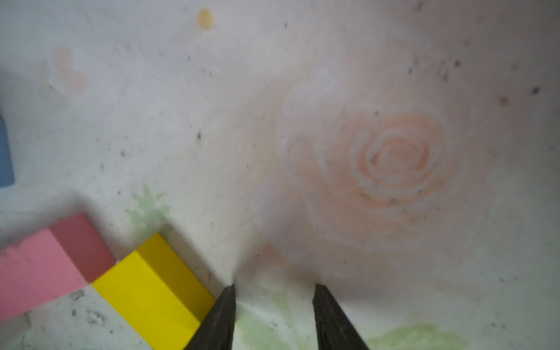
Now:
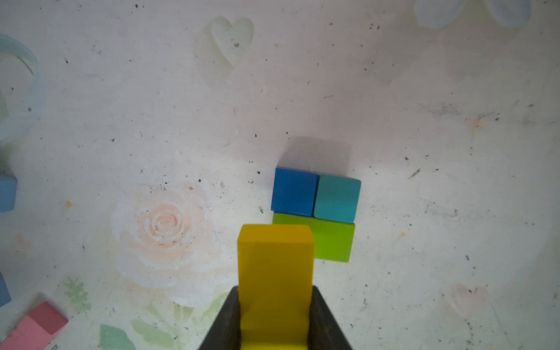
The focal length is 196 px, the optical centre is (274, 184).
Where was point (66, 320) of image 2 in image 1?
[114, 260]
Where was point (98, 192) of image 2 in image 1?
[287, 19]
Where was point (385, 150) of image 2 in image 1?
out of view
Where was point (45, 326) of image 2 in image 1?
[80, 265]
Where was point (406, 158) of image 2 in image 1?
out of view
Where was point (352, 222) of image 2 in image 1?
out of view
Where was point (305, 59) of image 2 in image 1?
out of view
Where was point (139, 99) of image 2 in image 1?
out of view
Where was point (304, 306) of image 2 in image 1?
moved
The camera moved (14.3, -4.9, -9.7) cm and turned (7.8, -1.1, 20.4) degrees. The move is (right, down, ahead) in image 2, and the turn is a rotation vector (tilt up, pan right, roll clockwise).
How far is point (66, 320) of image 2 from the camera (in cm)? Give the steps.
In image 1: (114, 260)
Lens distortion: small, but non-square pixels can throw off triangulation
Estimated depth ≈ 19.0 cm
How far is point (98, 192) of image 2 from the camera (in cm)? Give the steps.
In image 1: (287, 19)
Lens distortion: small, but non-square pixels can throw off triangulation
Estimated depth ≈ 17.3 cm
